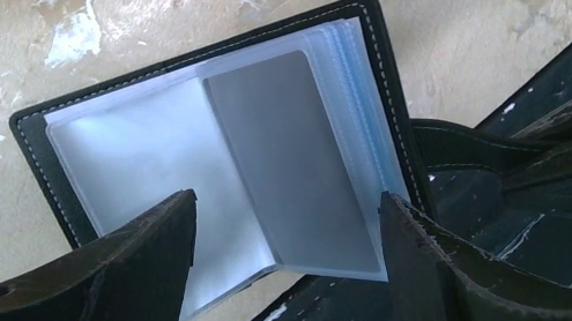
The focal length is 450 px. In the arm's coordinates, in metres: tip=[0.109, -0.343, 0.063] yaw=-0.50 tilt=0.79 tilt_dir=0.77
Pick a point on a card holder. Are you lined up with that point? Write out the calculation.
Card holder: pixel (279, 120)
Where the gripper would land, going straight down: (268, 184)
Gap right in the picture ≈ 0.001 m
Gap up in the picture ≈ 0.026 m
Picture right, in the arm's axes = (cos(yaw), sin(yaw)) = (cos(-0.50), sin(-0.50)) = (0.878, -0.479)
Picture up, in the arm's axes = (-sin(yaw), cos(yaw)) = (0.479, 0.878)
Move = gap right * picture right + gap up * picture up = 0.001 * (0.878, -0.479) + 0.026 * (0.479, 0.878) = (0.013, 0.022) m
Goal = tip + move = (0.109, -0.343) + (0.013, 0.022) = (0.122, -0.321) m
Distance to move = sqrt(0.013^2 + 0.022^2) = 0.026 m
Lined up (within 0.02 m)? 0.026 >= 0.02, so no
